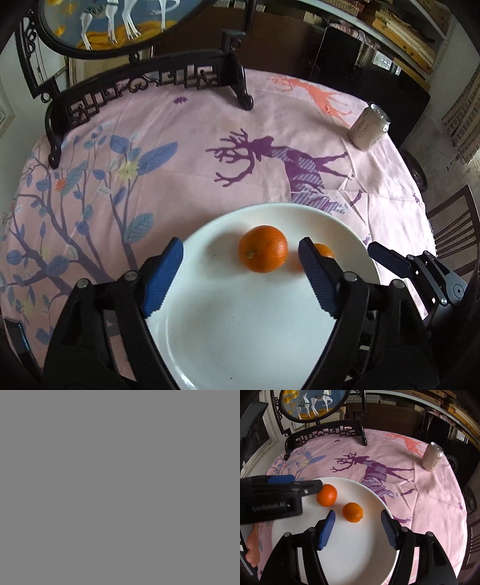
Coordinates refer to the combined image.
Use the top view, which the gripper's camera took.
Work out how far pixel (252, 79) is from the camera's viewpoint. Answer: ~380 mm
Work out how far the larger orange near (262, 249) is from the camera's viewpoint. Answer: ~154 mm
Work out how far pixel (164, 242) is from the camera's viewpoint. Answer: ~178 mm
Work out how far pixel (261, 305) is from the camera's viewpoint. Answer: ~157 mm
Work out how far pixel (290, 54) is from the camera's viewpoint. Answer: ~743 mm
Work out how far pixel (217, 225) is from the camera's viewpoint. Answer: ~164 mm
